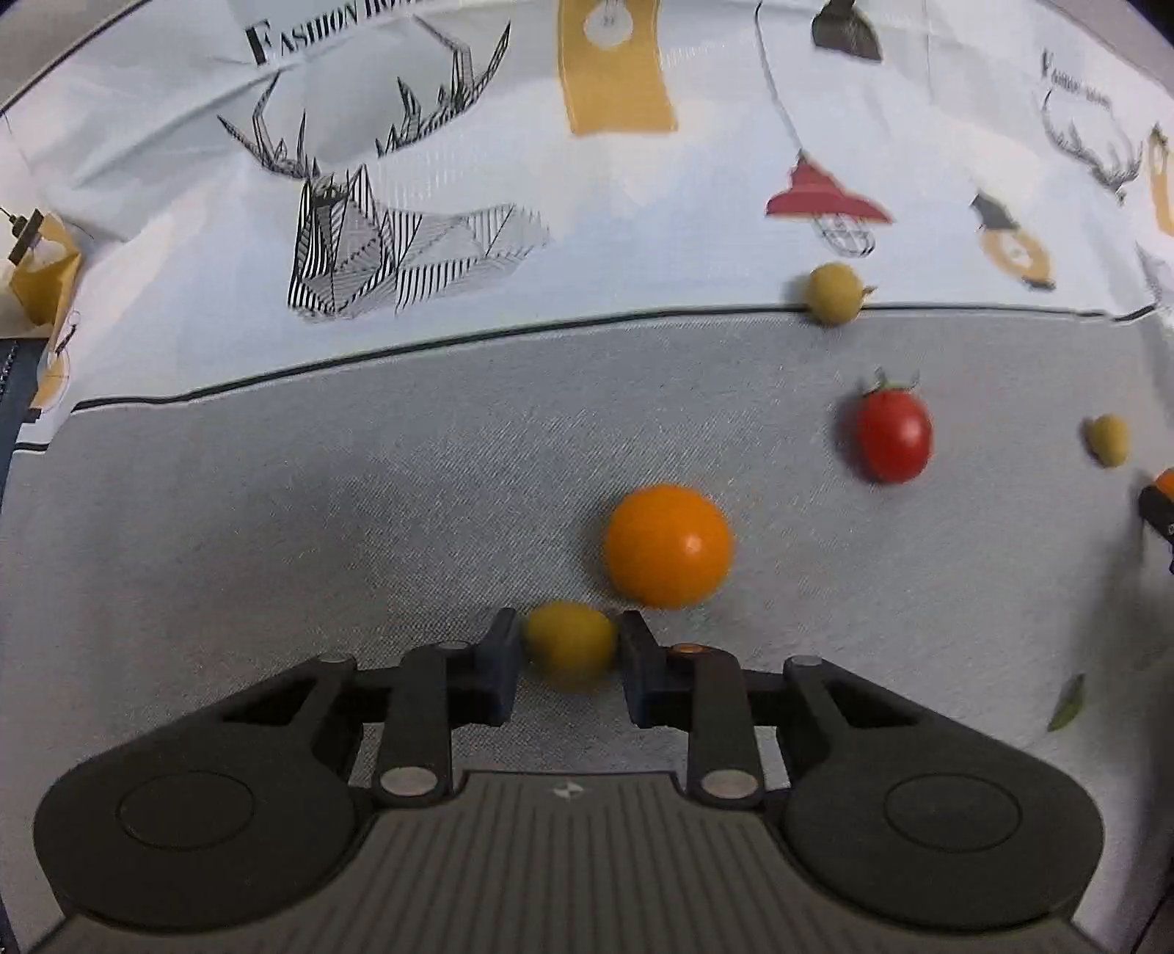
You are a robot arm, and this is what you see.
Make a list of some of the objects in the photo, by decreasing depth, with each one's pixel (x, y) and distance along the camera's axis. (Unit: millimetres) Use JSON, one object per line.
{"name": "red tomato", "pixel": [894, 430], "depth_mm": 170}
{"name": "orange fruit", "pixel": [665, 546], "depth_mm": 154}

